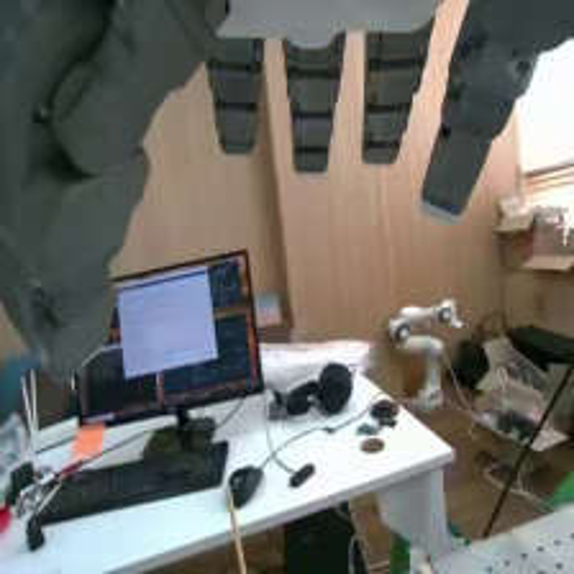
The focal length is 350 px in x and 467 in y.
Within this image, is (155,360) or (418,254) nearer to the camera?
(155,360)

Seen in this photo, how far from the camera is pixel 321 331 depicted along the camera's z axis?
267.8cm

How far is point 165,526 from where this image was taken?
0.719 meters

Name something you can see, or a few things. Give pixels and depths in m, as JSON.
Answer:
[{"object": "desk", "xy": [372, 459], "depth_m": 0.795}, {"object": "wood-panelled wall", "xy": [336, 237], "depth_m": 2.695}]

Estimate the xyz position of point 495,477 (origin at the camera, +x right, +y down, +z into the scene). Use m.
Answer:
(1.119, 0.790, 1.899)

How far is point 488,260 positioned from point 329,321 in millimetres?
1517

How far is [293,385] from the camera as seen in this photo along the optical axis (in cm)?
112.6

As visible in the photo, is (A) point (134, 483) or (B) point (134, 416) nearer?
(A) point (134, 483)

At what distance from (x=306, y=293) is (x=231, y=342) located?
165.1 centimetres

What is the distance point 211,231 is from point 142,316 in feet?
5.735

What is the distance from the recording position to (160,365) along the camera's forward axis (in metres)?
1.018

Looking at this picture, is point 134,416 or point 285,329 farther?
point 285,329

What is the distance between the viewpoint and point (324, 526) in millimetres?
1031

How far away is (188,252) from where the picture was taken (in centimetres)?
269.5

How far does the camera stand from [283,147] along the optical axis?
8.534 feet

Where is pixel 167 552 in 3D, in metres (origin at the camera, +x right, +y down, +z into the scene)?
(-0.232, 0.379, 0.657)

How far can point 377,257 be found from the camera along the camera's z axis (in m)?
2.781

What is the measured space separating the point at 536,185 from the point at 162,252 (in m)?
3.156
